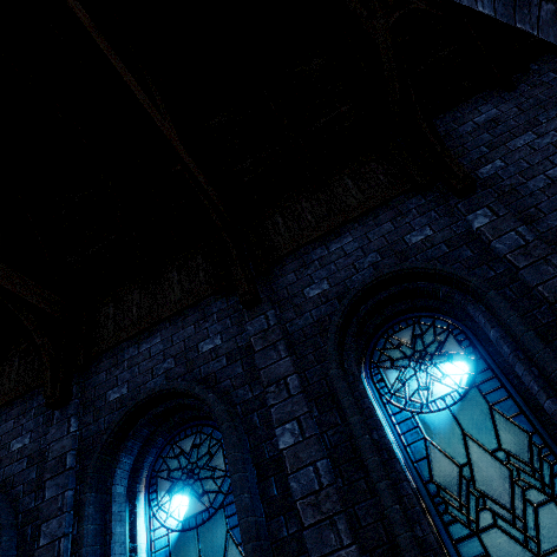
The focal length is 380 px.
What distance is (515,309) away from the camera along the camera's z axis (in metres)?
3.56

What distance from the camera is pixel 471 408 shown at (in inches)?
140

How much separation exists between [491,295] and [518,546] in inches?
85.2

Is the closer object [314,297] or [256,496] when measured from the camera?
[256,496]

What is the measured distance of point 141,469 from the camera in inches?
183

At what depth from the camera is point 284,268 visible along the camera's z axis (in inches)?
206

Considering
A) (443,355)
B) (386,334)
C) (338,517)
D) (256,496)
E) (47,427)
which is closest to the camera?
(338,517)

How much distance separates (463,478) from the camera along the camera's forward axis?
3234mm

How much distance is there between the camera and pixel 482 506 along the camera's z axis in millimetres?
3049

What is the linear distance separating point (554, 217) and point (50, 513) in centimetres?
659

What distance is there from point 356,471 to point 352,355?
3.81 ft

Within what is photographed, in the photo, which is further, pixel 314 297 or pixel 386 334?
pixel 314 297

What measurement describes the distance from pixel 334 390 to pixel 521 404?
5.97ft

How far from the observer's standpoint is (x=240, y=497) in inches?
133

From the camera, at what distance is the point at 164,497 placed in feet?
14.5

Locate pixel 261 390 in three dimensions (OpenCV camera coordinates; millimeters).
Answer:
(-179, 1290, 4254)

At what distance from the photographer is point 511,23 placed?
7.51ft

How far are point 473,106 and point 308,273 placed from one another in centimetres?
356

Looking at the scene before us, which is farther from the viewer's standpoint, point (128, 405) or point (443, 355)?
point (128, 405)

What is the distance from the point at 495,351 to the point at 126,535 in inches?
177

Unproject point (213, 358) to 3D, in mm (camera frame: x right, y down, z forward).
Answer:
(-808, 1035, 4826)

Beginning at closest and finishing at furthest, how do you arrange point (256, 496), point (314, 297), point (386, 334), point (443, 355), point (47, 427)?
point (256, 496) < point (443, 355) < point (386, 334) < point (314, 297) < point (47, 427)

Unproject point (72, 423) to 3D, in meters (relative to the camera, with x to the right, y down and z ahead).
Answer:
(-2.66, 1.92, 5.09)
